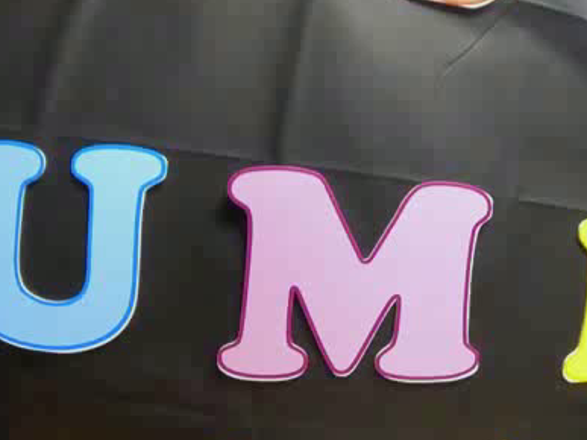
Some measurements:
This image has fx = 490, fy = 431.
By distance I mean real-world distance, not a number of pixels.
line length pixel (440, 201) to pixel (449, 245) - 0.072 m.
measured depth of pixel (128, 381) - 0.620 m.
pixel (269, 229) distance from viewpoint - 0.649 m.
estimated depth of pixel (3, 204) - 0.619 m.
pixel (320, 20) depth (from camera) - 0.704 m.
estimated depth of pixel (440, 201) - 0.657 m.
